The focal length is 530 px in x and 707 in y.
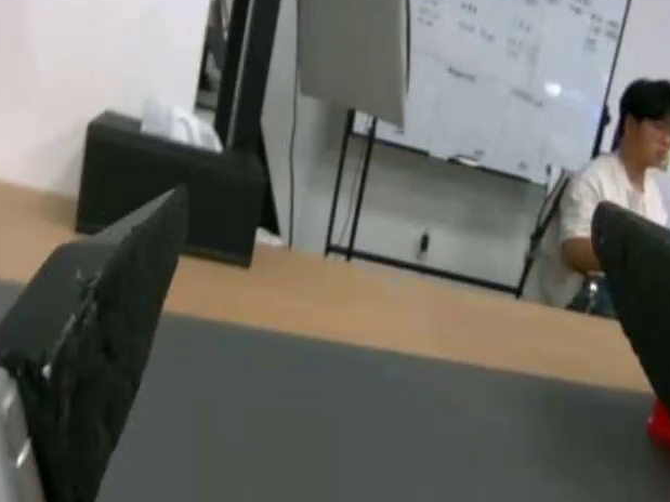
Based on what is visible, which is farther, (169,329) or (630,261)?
(169,329)

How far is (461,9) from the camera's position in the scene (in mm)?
2898

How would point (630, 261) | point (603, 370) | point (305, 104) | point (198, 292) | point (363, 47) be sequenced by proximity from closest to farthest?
1. point (630, 261)
2. point (198, 292)
3. point (603, 370)
4. point (363, 47)
5. point (305, 104)

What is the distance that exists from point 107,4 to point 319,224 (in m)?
2.51

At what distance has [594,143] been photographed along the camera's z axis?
3273mm

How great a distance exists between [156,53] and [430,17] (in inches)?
95.90

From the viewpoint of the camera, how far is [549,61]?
3100 mm

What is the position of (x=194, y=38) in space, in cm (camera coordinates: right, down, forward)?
(-19.1, -21.7, 70.9)

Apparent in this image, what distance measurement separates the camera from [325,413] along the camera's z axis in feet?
1.40

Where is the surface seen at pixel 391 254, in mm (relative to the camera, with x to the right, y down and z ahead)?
(356, 14, 3302)

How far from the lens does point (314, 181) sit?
310.2 centimetres

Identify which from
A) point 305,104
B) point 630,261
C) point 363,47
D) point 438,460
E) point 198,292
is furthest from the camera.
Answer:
point 305,104

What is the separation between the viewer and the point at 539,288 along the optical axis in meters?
2.29

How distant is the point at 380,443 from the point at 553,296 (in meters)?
2.03

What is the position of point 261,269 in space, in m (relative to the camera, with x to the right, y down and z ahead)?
(-0.093, 0.017, 0.675)

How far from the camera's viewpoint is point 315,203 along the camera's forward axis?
313.7 centimetres

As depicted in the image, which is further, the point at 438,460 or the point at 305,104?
the point at 305,104

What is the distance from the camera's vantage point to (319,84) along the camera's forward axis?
2035mm

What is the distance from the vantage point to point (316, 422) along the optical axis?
0.41 meters

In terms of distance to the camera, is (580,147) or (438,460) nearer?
(438,460)

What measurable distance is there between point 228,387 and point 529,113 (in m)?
3.10

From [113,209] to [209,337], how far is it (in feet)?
0.69

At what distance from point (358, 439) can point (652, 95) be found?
2.21 m
